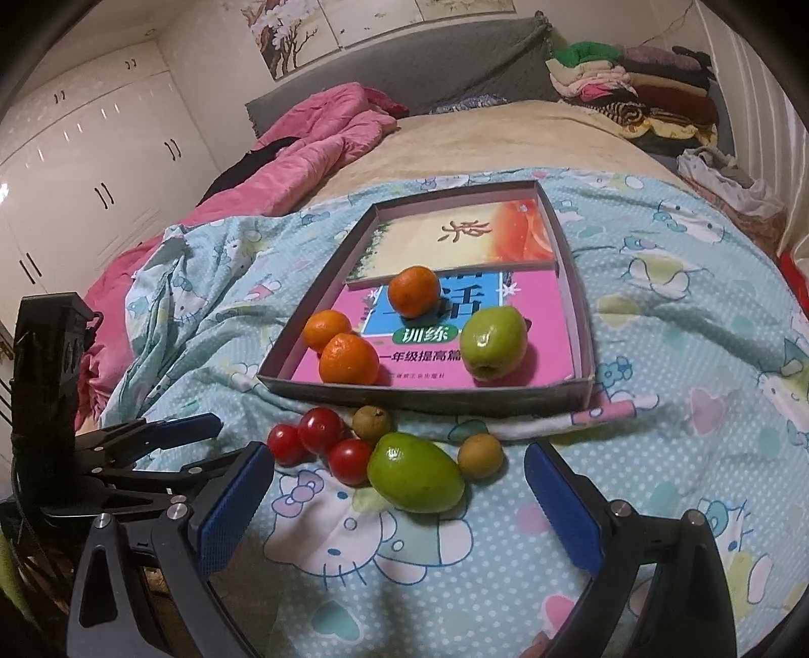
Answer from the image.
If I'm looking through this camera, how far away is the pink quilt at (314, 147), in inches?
29.4
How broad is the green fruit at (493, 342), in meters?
0.040
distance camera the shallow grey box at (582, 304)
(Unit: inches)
6.5
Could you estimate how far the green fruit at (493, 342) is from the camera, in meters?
0.164
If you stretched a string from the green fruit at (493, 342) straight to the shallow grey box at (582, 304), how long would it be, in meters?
0.065
